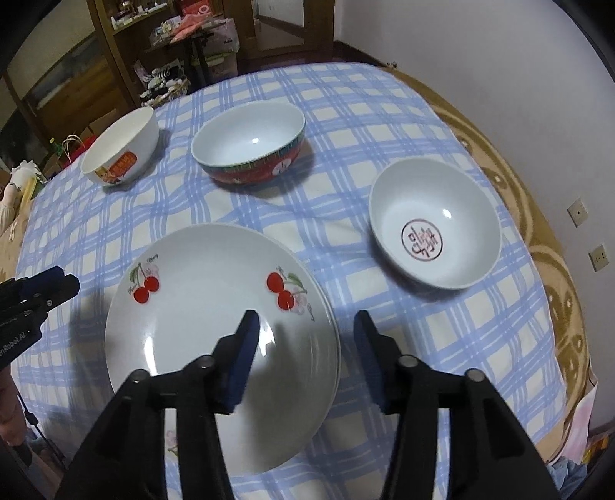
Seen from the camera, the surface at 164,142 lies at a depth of 10.6 inches.
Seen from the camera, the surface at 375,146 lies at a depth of 9.3 inches.
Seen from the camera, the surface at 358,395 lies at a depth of 5.7 inches.
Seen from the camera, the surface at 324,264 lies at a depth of 7.0 inches.
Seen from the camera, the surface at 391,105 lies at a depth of 11.0 inches.
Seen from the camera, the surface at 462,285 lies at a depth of 5.1 inches.
